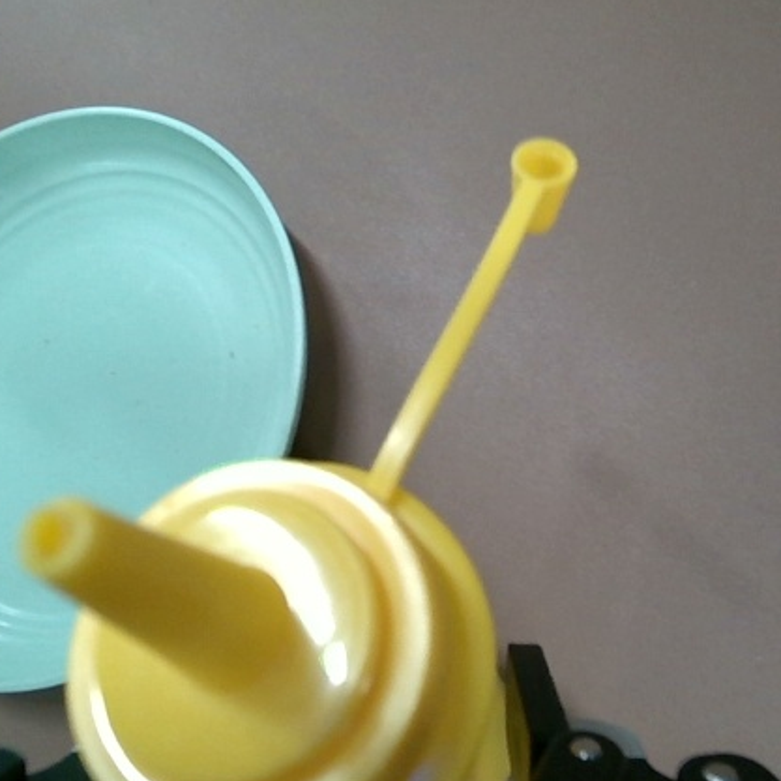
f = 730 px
(1) gripper cam: up or down to line up with the mint-green plate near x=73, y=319?
Solution: In the camera picture, the vertical way to aim at the mint-green plate is up.
(2) The mint-green plate, left or right of the fingertips, and how much? No need to be exact.
Solution: Measured left/right from the fingertips, the mint-green plate sits 12 centimetres to the left.
(3) Tell the distance of the fingers tips to the yellow squeeze bottle. No need to be exact.
Solution: The gap from the gripper tips to the yellow squeeze bottle is around 8 centimetres.
